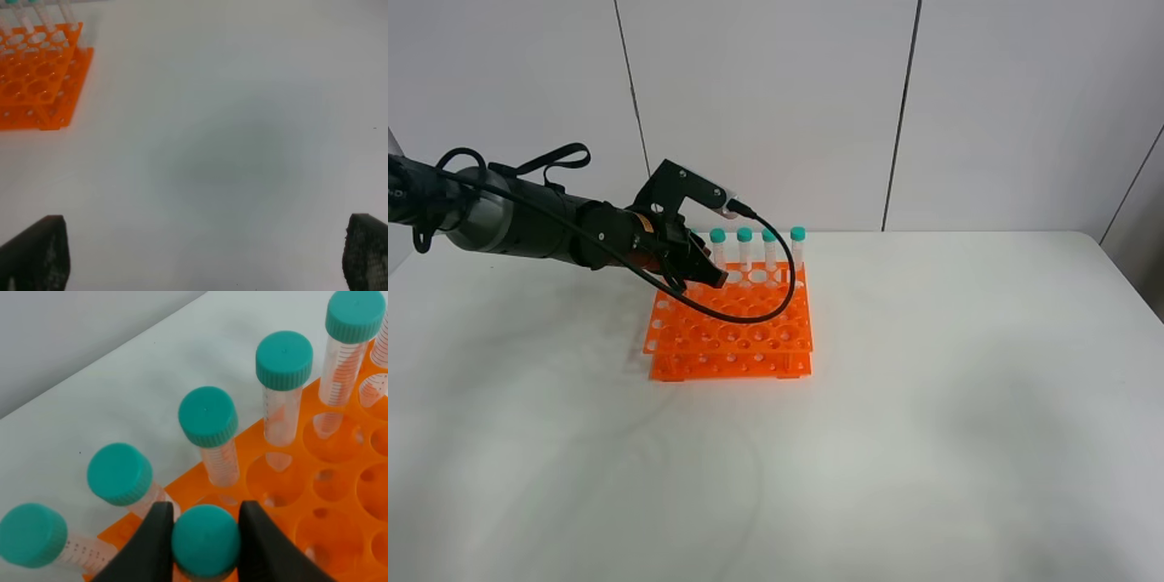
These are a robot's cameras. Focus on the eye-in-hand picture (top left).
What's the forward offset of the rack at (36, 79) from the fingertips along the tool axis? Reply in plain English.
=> The rack at (36, 79) is 399 millimetres ahead.
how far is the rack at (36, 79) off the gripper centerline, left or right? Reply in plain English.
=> 202 millimetres left to line up with the rack at (36, 79).
